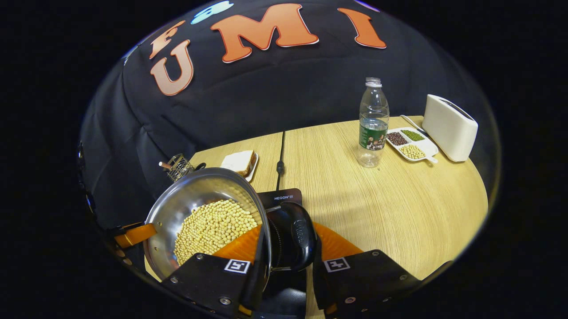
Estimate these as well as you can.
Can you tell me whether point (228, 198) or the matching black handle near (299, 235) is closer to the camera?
The matching black handle near (299, 235).
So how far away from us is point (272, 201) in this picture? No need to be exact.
24 centimetres.
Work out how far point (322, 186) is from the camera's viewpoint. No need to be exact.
30 centimetres.
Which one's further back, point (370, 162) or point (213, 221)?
Point (370, 162).
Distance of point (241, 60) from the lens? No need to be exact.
37 centimetres.
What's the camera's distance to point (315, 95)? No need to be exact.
48 centimetres.
